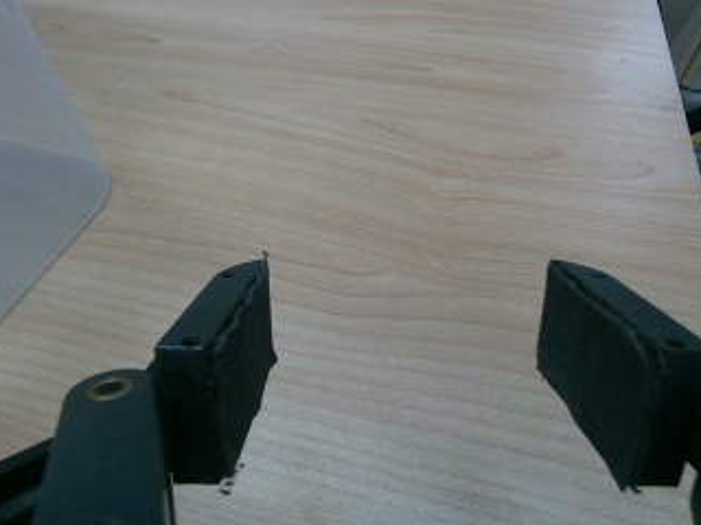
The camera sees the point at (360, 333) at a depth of 0.170 m.
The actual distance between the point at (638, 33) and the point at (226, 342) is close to 0.340 m.
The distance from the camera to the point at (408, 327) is 0.170 m.
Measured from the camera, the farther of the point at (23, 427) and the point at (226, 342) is the point at (23, 427).
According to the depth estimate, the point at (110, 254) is 0.198 m from the camera.
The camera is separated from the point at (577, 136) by 0.233 m.
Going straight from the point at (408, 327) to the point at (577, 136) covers 0.141 m.
